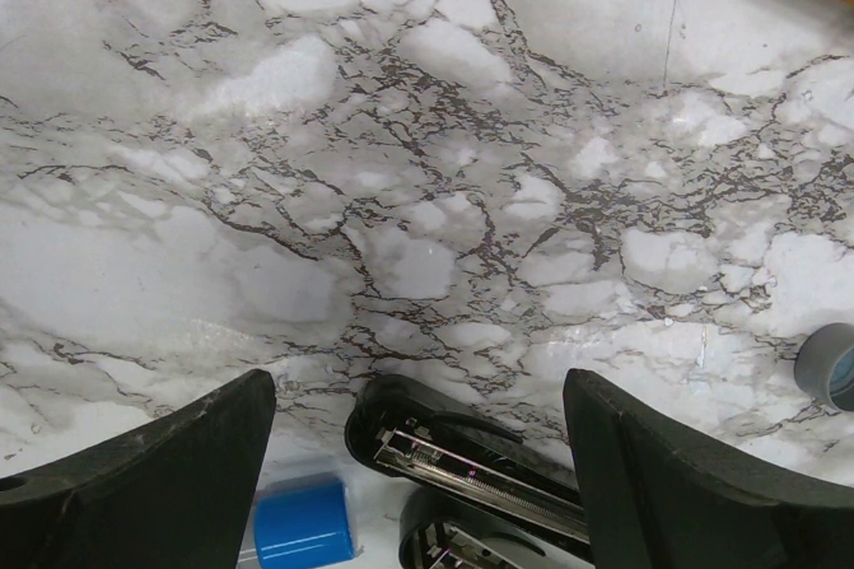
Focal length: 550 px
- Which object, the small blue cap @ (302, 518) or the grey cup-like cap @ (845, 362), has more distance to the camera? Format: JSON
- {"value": "grey cup-like cap"}
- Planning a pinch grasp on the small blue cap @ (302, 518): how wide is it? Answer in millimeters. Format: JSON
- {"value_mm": 32}
